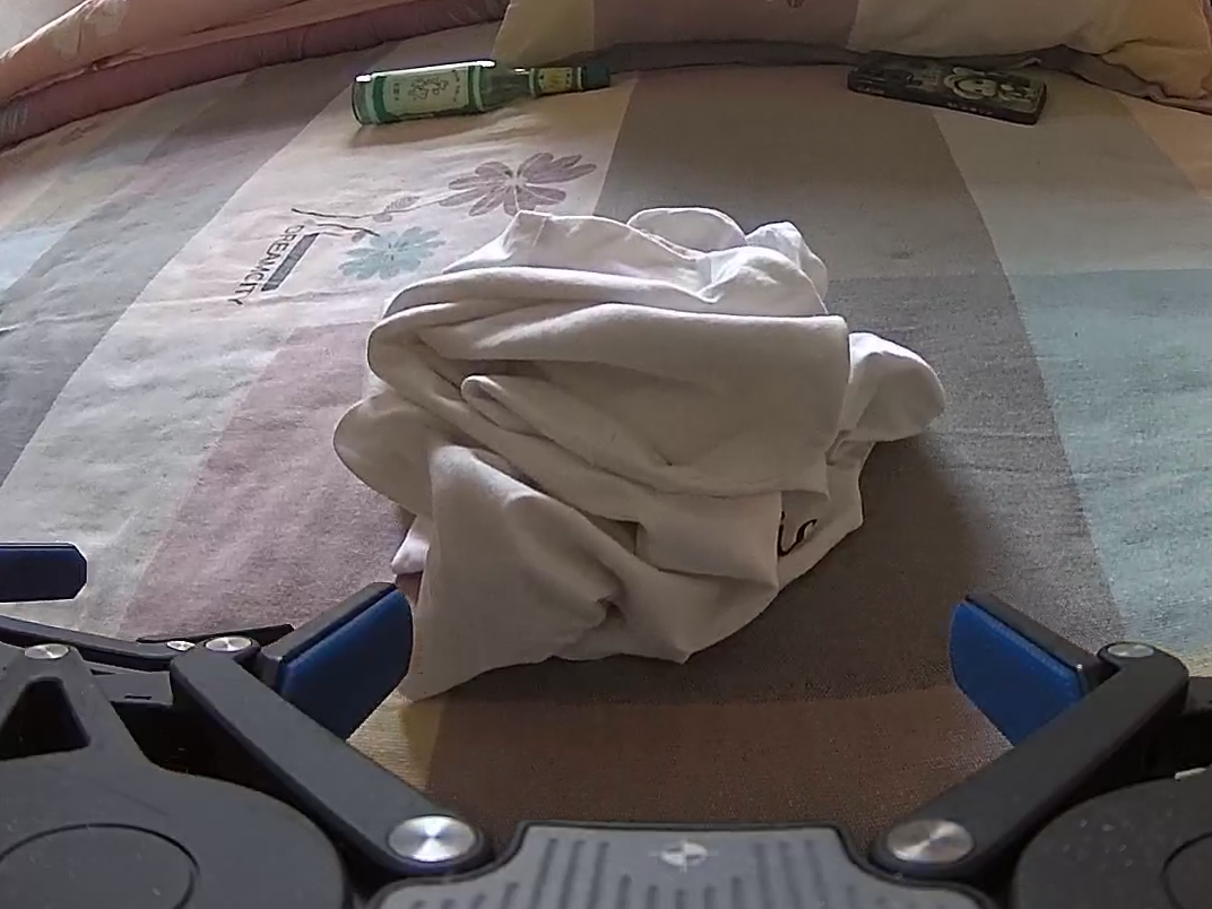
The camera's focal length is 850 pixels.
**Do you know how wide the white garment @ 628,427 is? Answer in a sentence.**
The span of the white garment @ 628,427 from edge to edge is 22.1cm.

